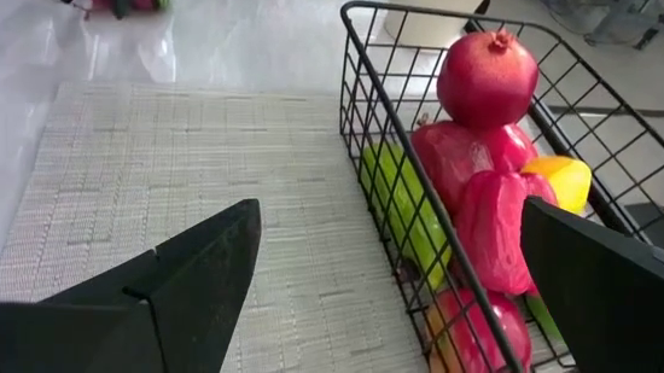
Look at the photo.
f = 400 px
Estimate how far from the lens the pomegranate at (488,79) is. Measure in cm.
29.5 cm
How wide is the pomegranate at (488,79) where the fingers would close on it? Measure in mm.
72 mm
